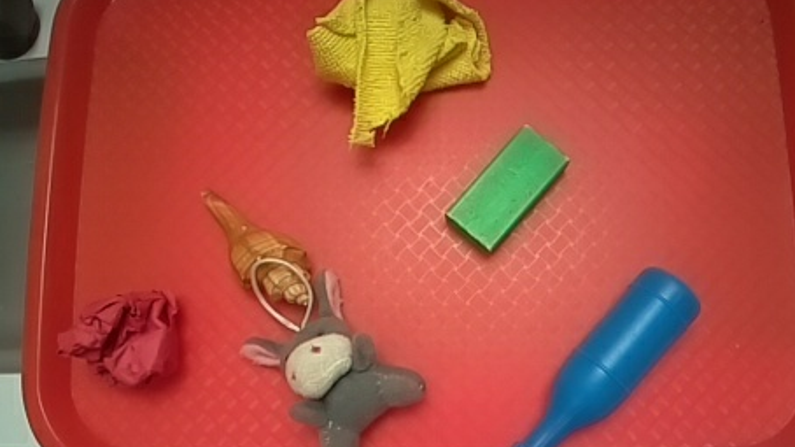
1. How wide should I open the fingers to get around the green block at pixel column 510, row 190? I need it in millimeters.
31
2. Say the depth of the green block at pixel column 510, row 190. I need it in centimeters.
28.7
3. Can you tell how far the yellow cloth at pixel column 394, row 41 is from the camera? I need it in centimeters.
27.6
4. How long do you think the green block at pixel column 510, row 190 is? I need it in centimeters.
6.4
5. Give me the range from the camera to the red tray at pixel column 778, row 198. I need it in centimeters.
29.6
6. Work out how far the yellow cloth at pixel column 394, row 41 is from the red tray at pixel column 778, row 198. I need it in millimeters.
213
